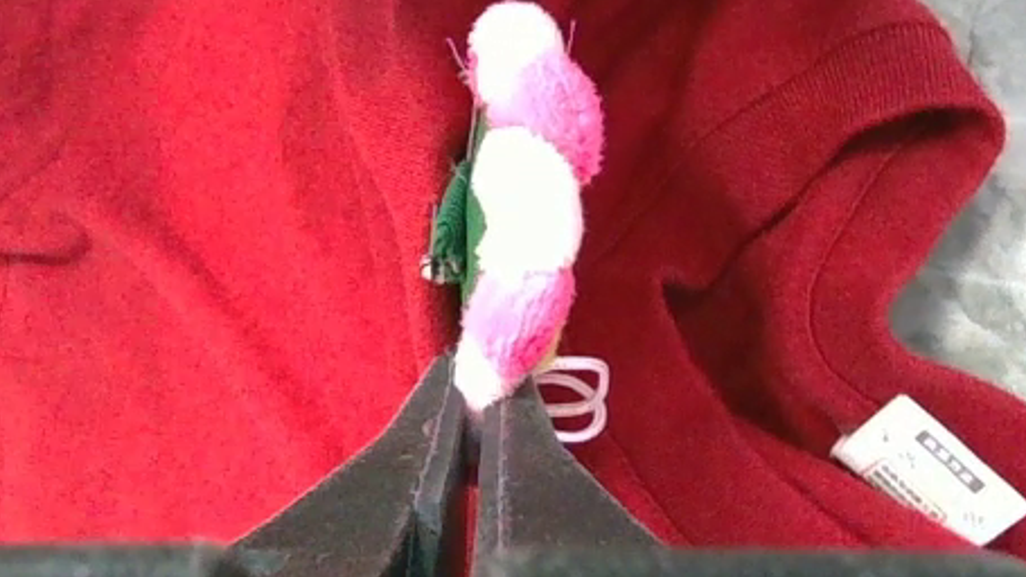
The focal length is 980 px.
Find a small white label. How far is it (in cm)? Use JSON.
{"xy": [903, 451], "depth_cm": 15.7}
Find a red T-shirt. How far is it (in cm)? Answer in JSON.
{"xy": [158, 131], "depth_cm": 30.5}
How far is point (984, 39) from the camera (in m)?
0.171
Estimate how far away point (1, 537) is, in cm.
32.1
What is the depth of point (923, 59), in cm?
16.1
